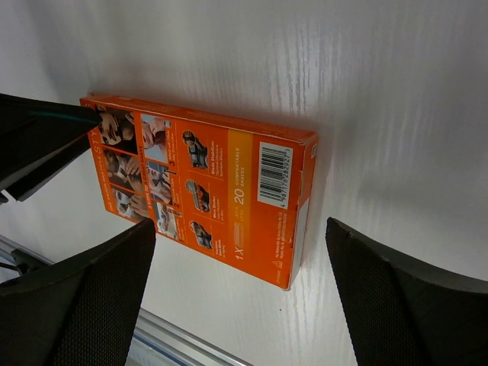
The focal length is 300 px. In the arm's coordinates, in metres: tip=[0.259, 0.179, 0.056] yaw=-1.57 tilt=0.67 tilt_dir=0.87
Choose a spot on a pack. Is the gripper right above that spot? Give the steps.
Pack: pixel (207, 184)
Going straight down, the gripper lands at: (262, 203)
Offset right in the picture ≈ -0.038 m
Offset up in the picture ≈ 0.003 m
Picture right, in the arm's axes = (cos(yaw), sin(yaw)) = (cos(-1.57), sin(-1.57)) = (0.001, -1.000)
Picture up, in the arm's axes = (-sin(yaw), cos(yaw)) = (1.000, 0.001)
Move = offset right × picture right + offset up × picture up = -0.038 × (0.001, -1.000) + 0.003 × (1.000, 0.001) = (0.003, 0.038) m
Goal = tip + move = (0.259, 0.179) + (0.003, 0.038) = (0.262, 0.217) m
Length of the move = √(0.003² + 0.038²) = 0.038 m
Lined up (within 0.02 m)? 0.038 ≥ 0.02, so no
